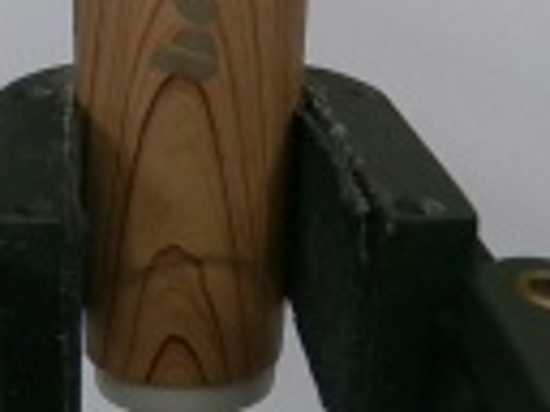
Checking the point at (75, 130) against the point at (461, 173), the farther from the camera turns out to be the point at (461, 173).
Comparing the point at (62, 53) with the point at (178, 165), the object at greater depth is the point at (62, 53).
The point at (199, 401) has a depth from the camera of 9.5 cm.
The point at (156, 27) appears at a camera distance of 8.7 cm.
